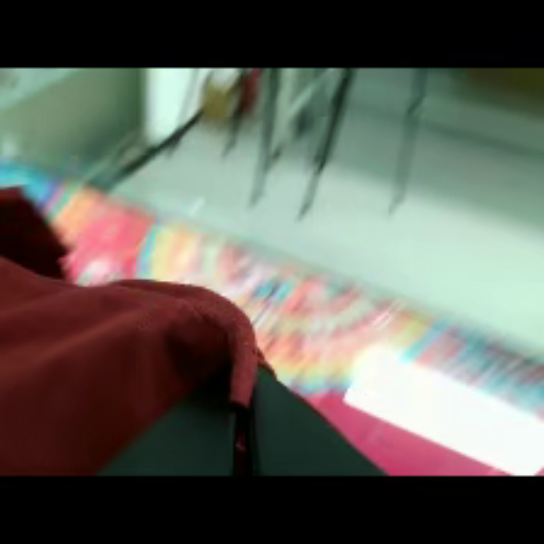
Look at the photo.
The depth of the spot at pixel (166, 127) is 267.7 cm.
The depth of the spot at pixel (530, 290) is 205.3 cm.
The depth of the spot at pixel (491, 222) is 232.7 cm.
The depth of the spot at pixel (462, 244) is 221.6 cm.
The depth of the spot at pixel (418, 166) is 259.7 cm.
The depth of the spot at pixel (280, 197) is 238.5 cm.
